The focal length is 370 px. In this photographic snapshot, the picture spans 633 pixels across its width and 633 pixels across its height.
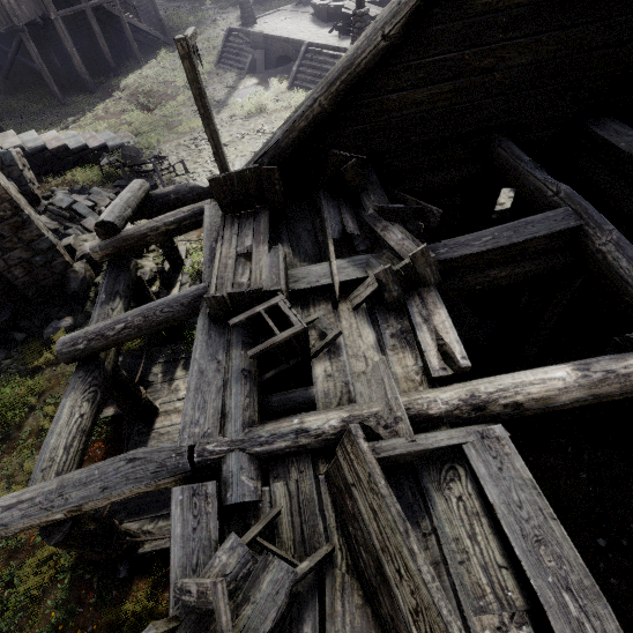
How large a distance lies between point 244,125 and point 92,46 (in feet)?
59.6

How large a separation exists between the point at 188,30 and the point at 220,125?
845 centimetres

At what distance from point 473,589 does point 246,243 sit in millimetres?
4429

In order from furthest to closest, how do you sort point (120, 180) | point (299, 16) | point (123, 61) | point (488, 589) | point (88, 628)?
1. point (123, 61)
2. point (299, 16)
3. point (120, 180)
4. point (88, 628)
5. point (488, 589)

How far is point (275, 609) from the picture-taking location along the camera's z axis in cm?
216

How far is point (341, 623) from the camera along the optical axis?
2.39 m

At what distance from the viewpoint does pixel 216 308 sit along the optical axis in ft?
13.8

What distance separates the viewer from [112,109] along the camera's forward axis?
22.0 m

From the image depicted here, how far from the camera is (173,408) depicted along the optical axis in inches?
284

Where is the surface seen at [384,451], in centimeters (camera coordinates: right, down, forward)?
(52, 104, 285)

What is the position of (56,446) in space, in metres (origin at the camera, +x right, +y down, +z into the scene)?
(-3.22, 1.61, 4.43)

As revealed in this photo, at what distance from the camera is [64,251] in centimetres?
969

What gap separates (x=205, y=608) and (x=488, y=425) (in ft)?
8.42

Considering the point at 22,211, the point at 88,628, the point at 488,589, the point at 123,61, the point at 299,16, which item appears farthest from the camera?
the point at 123,61

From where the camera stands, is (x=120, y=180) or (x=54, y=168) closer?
(x=120, y=180)

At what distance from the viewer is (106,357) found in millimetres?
5567

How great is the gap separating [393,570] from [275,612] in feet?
2.47

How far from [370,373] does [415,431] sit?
74cm

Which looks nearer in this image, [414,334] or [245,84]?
[414,334]

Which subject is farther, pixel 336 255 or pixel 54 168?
pixel 54 168

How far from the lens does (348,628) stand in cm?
236

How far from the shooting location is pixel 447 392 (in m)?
3.40

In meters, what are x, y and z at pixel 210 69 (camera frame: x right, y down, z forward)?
(-6.60, -15.29, 23.13)
